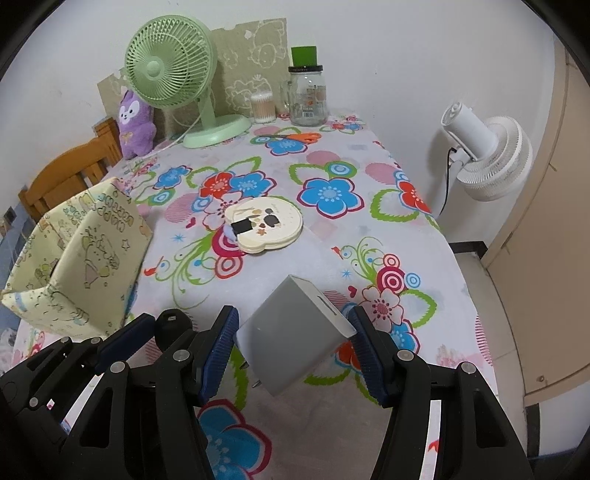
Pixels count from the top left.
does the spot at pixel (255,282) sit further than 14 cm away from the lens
Yes.
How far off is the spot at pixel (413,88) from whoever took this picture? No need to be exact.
0.45 m.
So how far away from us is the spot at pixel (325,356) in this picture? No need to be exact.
Estimated at 0.09 m.
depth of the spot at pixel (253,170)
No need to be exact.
The camera is 0.33 m from the spot at pixel (253,170).
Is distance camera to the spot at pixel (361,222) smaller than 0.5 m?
Yes.
